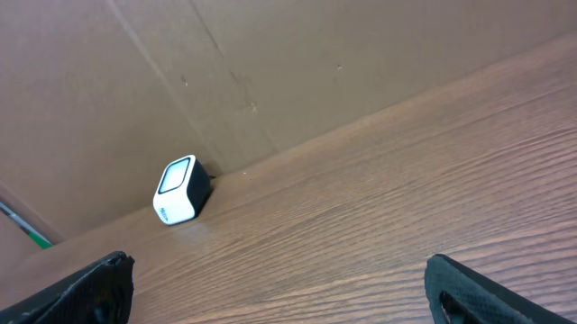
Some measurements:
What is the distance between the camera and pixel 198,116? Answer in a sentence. Seen from the camera, pixel 198,116 lies at a depth of 25.2 inches.
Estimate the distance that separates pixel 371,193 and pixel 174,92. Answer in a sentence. Taking depth into account, pixel 371,193 and pixel 174,92 are 18.0 inches apart.
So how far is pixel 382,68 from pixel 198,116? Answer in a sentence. Pixel 382,68 and pixel 198,116 sit about 15.4 inches from each other.
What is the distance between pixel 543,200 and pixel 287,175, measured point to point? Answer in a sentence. Pixel 543,200 and pixel 287,175 sit about 14.5 inches from each other.
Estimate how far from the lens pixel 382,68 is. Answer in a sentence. Pixel 382,68 is at a depth of 21.6 inches.
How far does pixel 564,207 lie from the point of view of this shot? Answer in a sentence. From the viewpoint of this photo, pixel 564,207 is 10.1 inches away.
